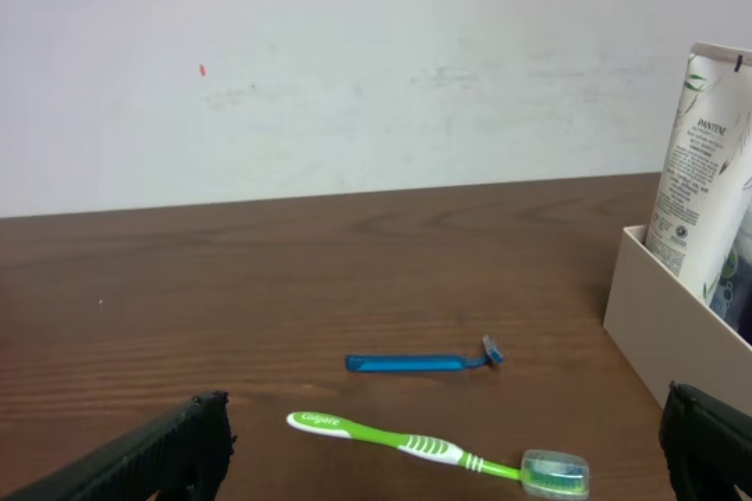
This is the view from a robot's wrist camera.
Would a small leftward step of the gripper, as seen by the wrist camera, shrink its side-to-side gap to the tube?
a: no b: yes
a
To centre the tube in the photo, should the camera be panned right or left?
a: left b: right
b
